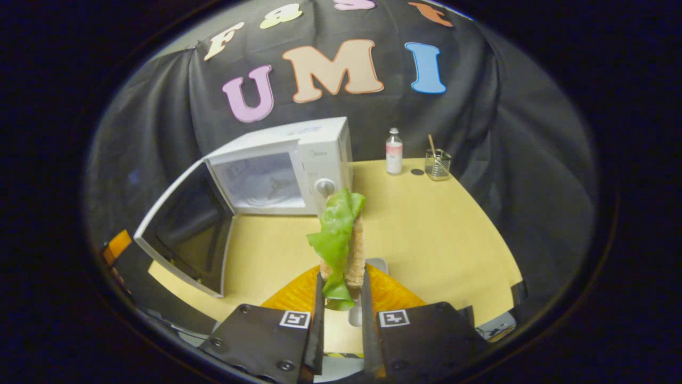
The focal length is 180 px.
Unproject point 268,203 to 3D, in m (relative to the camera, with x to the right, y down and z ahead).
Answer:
(-0.232, 0.026, 0.502)

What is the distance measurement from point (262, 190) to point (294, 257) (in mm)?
294

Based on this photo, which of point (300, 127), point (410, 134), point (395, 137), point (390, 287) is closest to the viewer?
point (390, 287)

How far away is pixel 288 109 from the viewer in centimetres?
61.5

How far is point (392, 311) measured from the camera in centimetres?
6.4

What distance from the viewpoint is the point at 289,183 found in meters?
0.540

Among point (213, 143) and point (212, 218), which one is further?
point (213, 143)

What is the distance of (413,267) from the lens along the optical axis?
0.321m

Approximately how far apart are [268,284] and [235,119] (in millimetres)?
783

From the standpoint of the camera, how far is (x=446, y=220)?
1.374ft

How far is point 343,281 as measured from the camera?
0.108 meters

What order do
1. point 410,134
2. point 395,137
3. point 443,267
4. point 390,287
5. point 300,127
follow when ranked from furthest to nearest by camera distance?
point 410,134
point 395,137
point 300,127
point 443,267
point 390,287

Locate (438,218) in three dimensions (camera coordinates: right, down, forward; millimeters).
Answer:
(277, 72, 432)

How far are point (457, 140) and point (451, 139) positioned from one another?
42 mm

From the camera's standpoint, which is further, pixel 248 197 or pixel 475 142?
pixel 475 142

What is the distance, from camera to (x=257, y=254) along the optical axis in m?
0.389

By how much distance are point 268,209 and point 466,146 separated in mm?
952

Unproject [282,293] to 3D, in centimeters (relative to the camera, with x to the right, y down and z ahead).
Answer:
(-3.8, 7.1, 8.9)

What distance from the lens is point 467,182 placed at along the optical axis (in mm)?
799

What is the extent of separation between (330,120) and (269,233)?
1.489 ft

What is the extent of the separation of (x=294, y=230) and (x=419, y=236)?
1.103ft

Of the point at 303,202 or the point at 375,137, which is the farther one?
the point at 375,137

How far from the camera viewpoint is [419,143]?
69.8 cm
